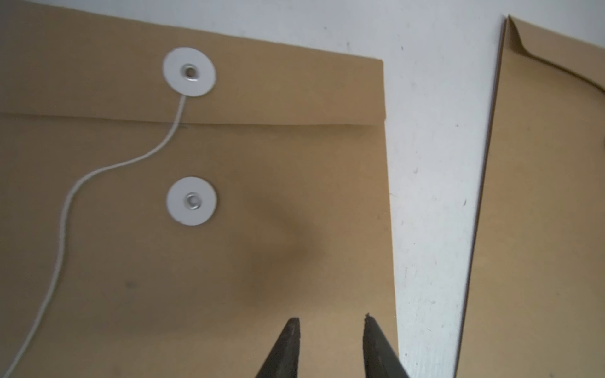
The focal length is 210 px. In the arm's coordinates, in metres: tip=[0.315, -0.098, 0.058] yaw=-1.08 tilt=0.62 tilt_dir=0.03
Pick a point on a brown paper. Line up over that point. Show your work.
Brown paper: pixel (175, 300)
Spot straight below the gripper: (301, 293)
Error right in the picture ≈ -0.070 m
Error up in the picture ≈ 0.003 m
Picture right, in the arm's axes = (cos(yaw), sin(yaw)) = (cos(-1.08), sin(-1.08)) = (0.471, -0.882)
Picture up, in the arm's axes = (-sin(yaw), cos(yaw)) = (0.882, 0.471)
Move = error right * picture right + error up * picture up = -0.070 * (0.471, -0.882) + 0.003 * (0.882, 0.471) = (-0.030, 0.063) m
Goal = tip + move = (0.315, -0.098) + (-0.030, 0.063) = (0.285, -0.035) m
Distance to move = sqrt((-0.030)^2 + 0.063^2) = 0.070 m
Already lined up (within 0.02 m)? 0.070 >= 0.02, so no
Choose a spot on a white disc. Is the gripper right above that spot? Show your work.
White disc: pixel (192, 194)
Spot straight below the gripper: (301, 293)
Error right in the picture ≈ -0.062 m
Error up in the picture ≈ 0.057 m
Picture right, in the arm's axes = (cos(yaw), sin(yaw)) = (cos(-1.08), sin(-1.08)) = (0.471, -0.882)
Picture up, in the arm's axes = (-sin(yaw), cos(yaw)) = (0.882, 0.471)
Move = error right * picture right + error up * picture up = -0.062 * (0.471, -0.882) + 0.057 * (0.882, 0.471) = (0.021, 0.082) m
Goal = tip + move = (0.315, -0.098) + (0.021, 0.082) = (0.336, -0.016) m
Distance to move = sqrt(0.021^2 + 0.082^2) = 0.085 m
Lined up (within 0.02 m)? 0.085 >= 0.02, so no
